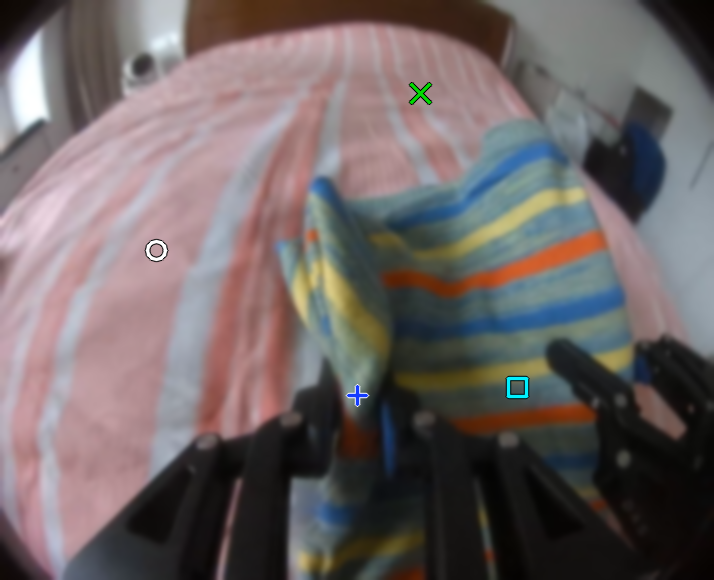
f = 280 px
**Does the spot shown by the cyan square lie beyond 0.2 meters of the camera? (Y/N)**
N

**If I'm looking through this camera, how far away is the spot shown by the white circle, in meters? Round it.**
0.16

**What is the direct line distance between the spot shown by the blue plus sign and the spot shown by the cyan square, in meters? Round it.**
0.09

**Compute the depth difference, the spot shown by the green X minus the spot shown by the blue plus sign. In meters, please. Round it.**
0.47

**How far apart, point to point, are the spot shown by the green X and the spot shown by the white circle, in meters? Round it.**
0.72

